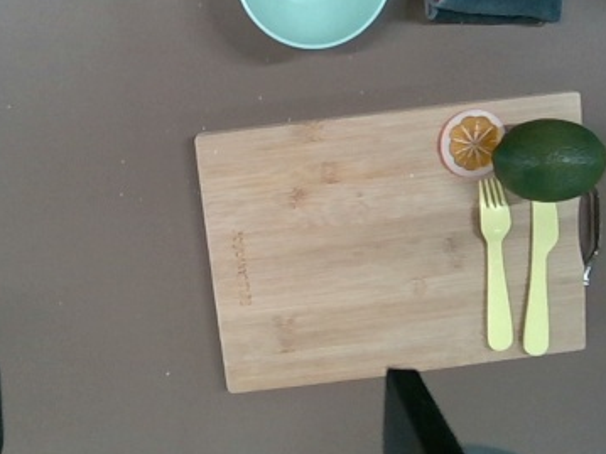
(1) L/R offset to the wooden cutting board located at x=348, y=248 from the tips (millimeters)?
Solution: right 107
(2) L/R offset to the orange slice located at x=471, y=134 from the tips (millimeters)?
Solution: right 207
(3) Gripper-frame vertical error to the orange slice located at x=471, y=134 (millimeters)?
Solution: up 25
(4) Along the tool's pointing axis, how far past the tip is the orange slice located at x=471, y=134 (millimeters)? Digits only.
Solution: 387
(5) Where along the depth axis is the wooden cutting board located at x=348, y=248, counting from the camera (millimeters)? Digits only.
Solution: 568
